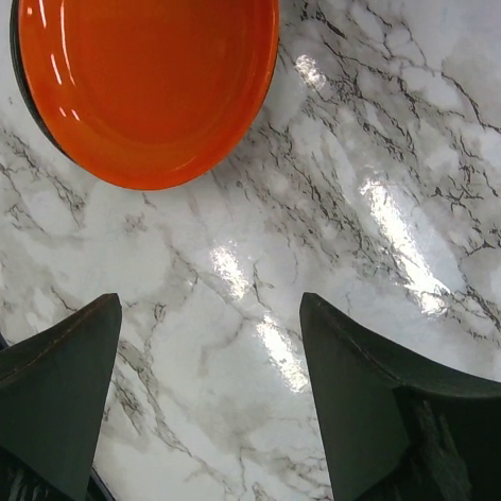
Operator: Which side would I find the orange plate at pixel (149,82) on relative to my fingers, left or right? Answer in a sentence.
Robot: Aligning the TCP with the orange plate at pixel (149,82) requires a shift to the left.
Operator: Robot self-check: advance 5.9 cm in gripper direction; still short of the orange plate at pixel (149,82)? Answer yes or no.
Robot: Yes
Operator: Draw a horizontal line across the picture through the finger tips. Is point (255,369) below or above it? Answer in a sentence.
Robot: Point (255,369) appears below the finger tips in the picture.
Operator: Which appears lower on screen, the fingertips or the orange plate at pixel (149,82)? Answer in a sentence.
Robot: The fingertips are lower in the 2D image.
